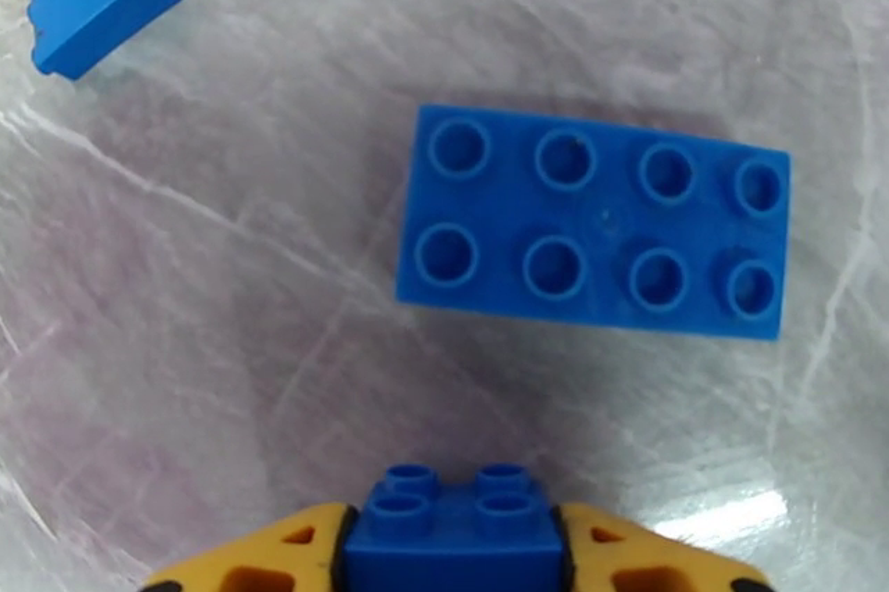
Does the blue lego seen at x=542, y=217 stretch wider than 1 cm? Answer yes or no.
yes
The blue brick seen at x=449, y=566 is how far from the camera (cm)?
Its depth is about 7.0 cm.
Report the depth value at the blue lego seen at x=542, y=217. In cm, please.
About 8.7 cm.
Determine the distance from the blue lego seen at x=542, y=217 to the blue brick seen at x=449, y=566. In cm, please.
Estimated: 5.2 cm.
